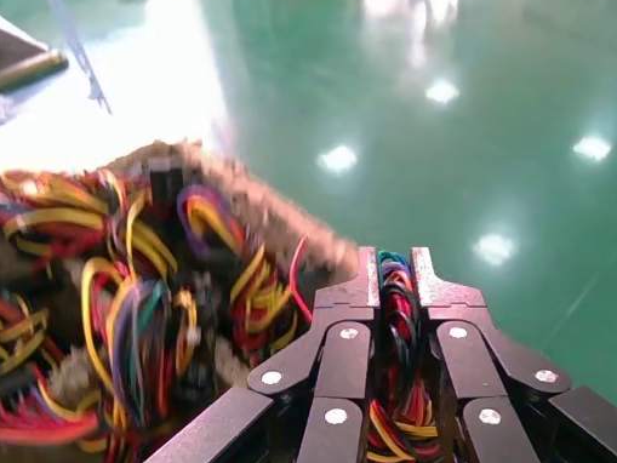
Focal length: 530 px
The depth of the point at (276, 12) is 2.78 meters.
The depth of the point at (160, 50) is 2.60 meters.
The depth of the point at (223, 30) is 2.67 meters.
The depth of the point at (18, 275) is 0.27 meters.
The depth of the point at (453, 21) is 2.49 meters.
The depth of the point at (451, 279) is 1.36 meters.
